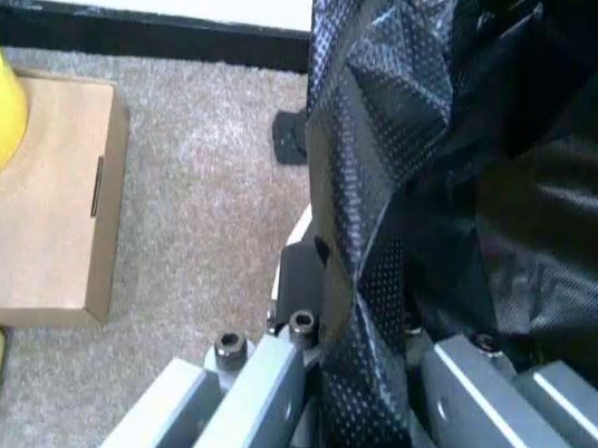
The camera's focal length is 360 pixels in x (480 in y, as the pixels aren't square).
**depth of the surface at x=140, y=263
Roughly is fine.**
40 centimetres

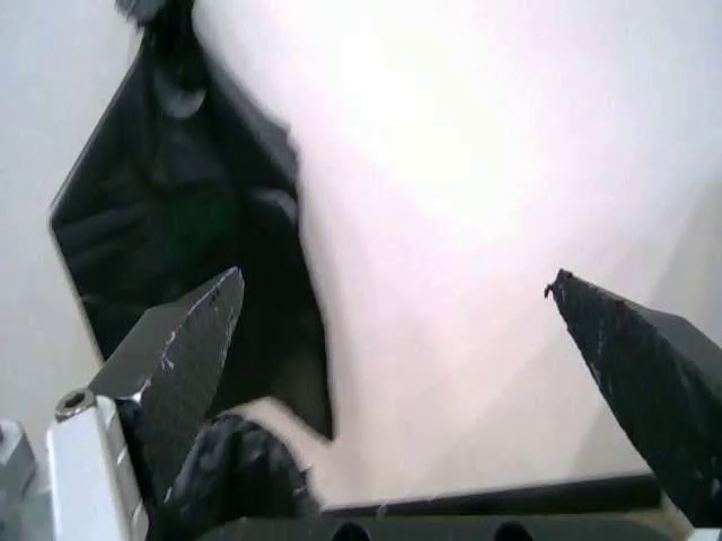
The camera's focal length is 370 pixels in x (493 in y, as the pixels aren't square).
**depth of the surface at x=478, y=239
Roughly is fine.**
44 centimetres

